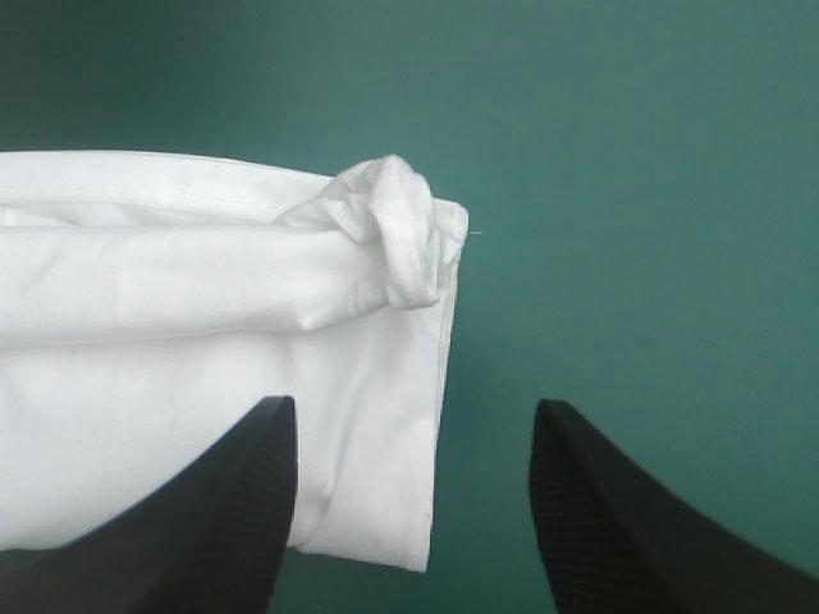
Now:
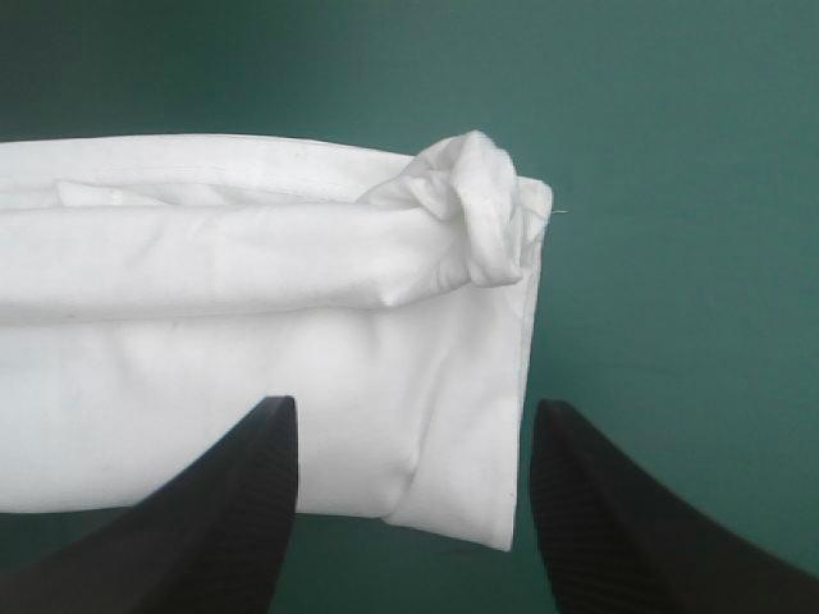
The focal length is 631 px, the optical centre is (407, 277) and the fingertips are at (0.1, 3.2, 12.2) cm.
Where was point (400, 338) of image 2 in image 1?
[317, 361]
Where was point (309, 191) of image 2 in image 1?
[223, 211]
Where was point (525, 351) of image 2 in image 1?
[442, 370]
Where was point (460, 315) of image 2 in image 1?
[377, 337]
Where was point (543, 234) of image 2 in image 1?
[459, 256]
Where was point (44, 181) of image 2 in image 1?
out of view
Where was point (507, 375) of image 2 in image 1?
[424, 395]
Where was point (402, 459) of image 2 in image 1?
[318, 484]
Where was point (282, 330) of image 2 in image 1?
[191, 357]
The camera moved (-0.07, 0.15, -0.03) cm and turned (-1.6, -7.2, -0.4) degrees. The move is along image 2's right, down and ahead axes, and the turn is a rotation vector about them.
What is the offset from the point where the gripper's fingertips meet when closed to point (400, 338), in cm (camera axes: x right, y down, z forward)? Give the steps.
Same point in image 1: (317, 361)
Lens distortion: small
With the camera's turn undone = (317, 361) rotated by (1.6, 7.2, 0.4) degrees = (397, 342)
Shift in y = 342 - 338 = 4 px, too small to triangulate
Depth ≈ 24.0 cm
Right of the camera = (x - centre x) · depth / focal length = (400 - 407) · 24.0 / 631 = -0.3 cm
Down from the camera = (y - centre y) · depth / focal length = (338 - 277) · 24.0 / 631 = 2.3 cm
From the fingertips = (right, down, depth) - fingertips = (-0.3, 2.3, 24.0) - (0.1, 3.2, 12.2) = (-0.4, -0.9, 11.8) cm
Between the fingers? no
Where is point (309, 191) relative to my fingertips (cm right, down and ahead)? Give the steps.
Same point in image 1: (223, 211)
Lens distortion: small
With the camera's turn undone = (223, 211) rotated by (1.6, 7.2, 0.4) degrees = (306, 194)
Shift in x = 306 - 309 = -3 px, too small to triangulate
Depth ≈ 26.6 cm
Right of the camera = (x - centre x) · depth / focal length = (309 - 407) · 26.6 / 631 = -4.1 cm
Down from the camera = (y - centre y) · depth / focal length = (191 - 277) · 26.6 / 631 = -3.6 cm
From the fingertips = (right, down, depth) - fingertips = (-4.1, -3.6, 26.6) - (0.1, 3.2, 12.2) = (-4.2, -6.8, 14.4) cm
Between the fingers? no
